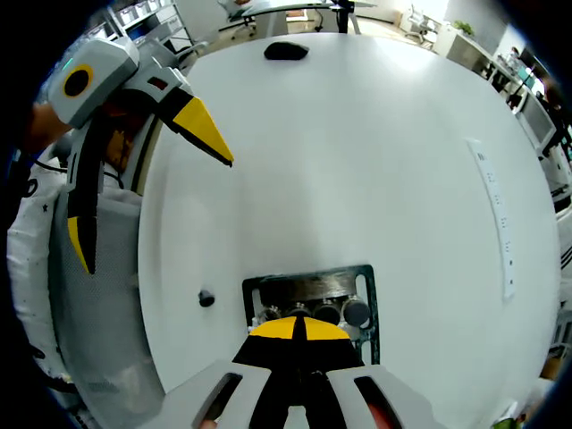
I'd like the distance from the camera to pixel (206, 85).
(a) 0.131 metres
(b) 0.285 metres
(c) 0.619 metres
(b) 0.285 metres
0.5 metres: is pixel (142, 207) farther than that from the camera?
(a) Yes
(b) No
(b) No
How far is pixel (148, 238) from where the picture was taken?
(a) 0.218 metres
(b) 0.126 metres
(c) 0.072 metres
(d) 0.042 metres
(a) 0.218 metres
